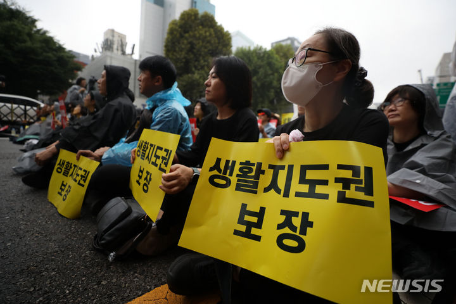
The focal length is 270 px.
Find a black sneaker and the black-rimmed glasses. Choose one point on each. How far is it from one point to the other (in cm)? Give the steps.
Black sneaker: at (192, 275), depth: about 84.0 cm
Black-rimmed glasses: at (304, 56), depth: about 87.0 cm
Gap in the image plane: about 77.1 cm
Depth gap = 87.0 - 84.0 = 3.0 cm
Distance = sqrt(gap in the image plane^2 + depth gap^2) = sqrt(77.1^2 + 3.0^2) = 77.2 cm
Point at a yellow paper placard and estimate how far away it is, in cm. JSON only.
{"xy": [152, 168], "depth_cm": 105.8}
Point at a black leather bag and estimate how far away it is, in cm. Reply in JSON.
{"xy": [120, 227], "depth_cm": 107.5}
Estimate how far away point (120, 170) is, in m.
1.37
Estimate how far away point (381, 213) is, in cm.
61.8
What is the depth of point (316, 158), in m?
0.70
